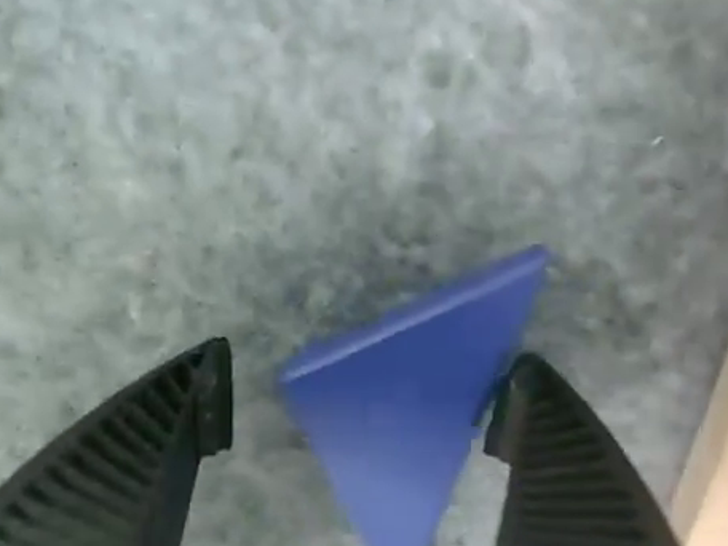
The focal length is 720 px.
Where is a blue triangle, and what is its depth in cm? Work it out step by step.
Pixel: (388, 398)
Edge pixels: (306, 350), (476, 424)
Size in pixels = √((476 − 306)² + (424 − 350)²) = 185 px
True size ≈ 3.2 cm
Distance = focal length × true size ÷ size in pixels = 720 × 3.2 ÷ 185 = 12.5 cm
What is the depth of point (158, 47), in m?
0.120
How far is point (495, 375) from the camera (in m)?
0.122
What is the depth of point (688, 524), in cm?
11.7
